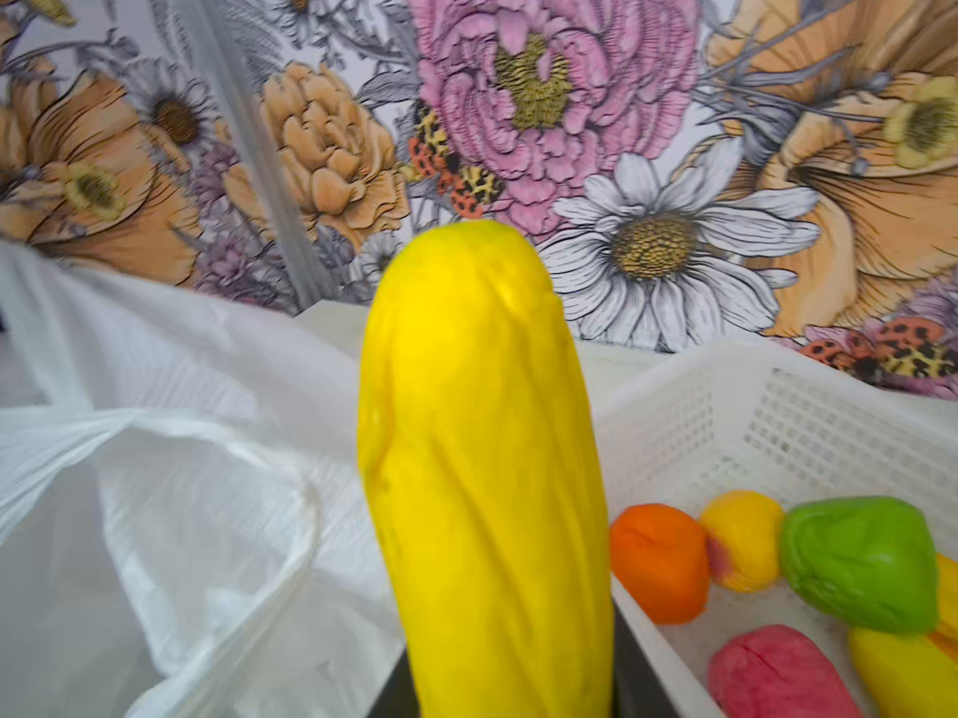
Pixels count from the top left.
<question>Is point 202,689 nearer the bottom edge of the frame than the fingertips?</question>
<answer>yes</answer>
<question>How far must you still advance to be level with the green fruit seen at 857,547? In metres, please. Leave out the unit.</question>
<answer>0.102</answer>
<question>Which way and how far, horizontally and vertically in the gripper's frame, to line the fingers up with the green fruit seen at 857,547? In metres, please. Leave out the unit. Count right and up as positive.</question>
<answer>[0.187, -0.101]</answer>
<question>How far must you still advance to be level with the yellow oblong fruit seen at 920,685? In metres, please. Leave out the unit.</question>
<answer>0.066</answer>
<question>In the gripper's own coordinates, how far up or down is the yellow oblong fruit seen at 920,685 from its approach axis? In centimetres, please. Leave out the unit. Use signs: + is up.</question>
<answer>-15.8</answer>
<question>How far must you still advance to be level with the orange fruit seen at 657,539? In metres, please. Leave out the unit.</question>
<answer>0.143</answer>
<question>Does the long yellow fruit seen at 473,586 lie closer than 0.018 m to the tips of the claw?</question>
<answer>no</answer>
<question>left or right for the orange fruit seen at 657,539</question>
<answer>right</answer>
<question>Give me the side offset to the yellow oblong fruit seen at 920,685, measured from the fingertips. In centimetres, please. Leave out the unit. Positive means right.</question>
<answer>21.7</answer>
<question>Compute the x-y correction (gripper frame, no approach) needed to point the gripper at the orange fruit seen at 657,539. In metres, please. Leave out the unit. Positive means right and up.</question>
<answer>[0.094, -0.140]</answer>
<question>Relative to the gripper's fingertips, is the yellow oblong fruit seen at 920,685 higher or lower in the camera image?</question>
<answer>lower</answer>
